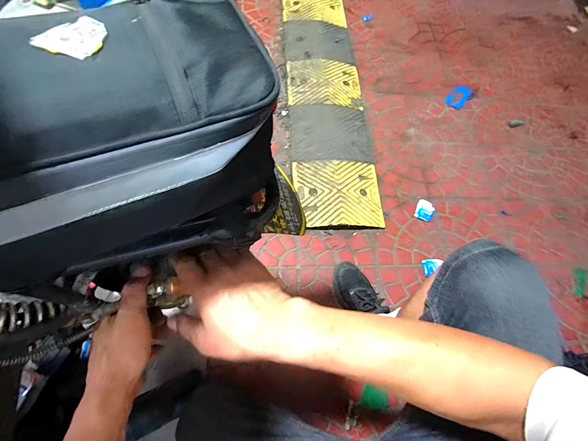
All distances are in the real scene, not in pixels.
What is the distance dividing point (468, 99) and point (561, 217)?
1.958 feet

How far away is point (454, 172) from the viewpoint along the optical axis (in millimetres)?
1088

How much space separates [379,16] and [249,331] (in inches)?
67.13

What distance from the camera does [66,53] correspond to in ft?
0.59

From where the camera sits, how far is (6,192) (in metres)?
0.16

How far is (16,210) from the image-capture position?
16.6 cm

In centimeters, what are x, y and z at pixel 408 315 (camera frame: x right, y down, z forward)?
(21.6, 17.9, 54.1)

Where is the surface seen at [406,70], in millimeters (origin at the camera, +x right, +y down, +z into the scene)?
(504, -670, 1286)

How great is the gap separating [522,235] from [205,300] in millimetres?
1158

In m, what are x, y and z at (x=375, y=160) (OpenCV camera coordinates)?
(0.303, -0.224, 1.071)

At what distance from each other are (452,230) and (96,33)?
105.4cm

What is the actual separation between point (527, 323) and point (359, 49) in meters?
1.31

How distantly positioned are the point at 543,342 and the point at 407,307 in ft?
0.75

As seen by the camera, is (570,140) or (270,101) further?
(570,140)

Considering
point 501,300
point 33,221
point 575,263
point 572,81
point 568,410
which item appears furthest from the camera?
point 572,81

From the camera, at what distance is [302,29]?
1268mm

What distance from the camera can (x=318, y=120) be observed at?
3.449 ft

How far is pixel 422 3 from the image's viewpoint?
1508mm

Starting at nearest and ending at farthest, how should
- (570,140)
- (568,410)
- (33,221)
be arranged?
1. (33,221)
2. (568,410)
3. (570,140)

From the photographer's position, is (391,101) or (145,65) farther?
(391,101)

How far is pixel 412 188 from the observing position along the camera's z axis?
3.432 feet

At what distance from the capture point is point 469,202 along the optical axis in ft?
3.42

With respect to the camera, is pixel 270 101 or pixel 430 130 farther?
pixel 430 130
